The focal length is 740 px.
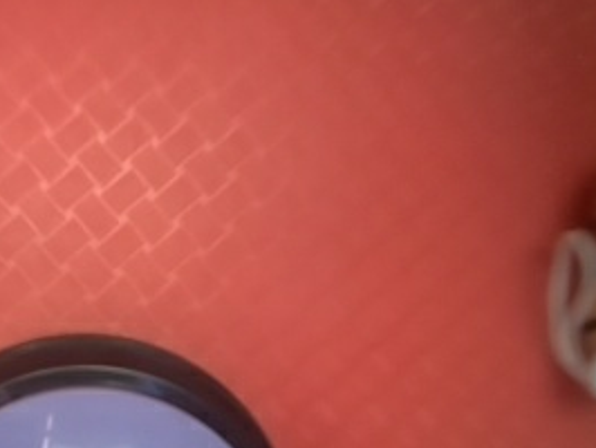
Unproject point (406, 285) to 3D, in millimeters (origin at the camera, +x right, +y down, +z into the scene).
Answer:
(24, 14, 174)

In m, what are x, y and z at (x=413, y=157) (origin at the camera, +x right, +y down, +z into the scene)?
(0.026, -0.015, 0.179)

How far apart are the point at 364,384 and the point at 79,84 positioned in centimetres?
9.0

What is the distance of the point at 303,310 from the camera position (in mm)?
166

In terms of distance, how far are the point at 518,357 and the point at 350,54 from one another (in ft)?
0.257

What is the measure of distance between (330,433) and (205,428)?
0.046m

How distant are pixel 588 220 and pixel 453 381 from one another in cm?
4.9

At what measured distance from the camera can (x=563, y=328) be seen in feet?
0.589

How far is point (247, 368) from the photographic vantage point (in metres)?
0.160

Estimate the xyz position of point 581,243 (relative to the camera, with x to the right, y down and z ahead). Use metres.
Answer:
(0.061, 0.004, 0.175)

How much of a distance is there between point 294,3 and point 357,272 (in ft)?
0.201

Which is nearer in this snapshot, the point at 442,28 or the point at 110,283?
the point at 110,283

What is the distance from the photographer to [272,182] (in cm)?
16.9

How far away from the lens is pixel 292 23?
0.176 metres

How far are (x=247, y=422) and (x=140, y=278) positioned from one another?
0.039 m

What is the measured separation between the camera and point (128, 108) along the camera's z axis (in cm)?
16.2

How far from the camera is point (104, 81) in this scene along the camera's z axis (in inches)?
6.35

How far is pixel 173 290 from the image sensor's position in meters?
0.158

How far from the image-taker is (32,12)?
0.522 feet
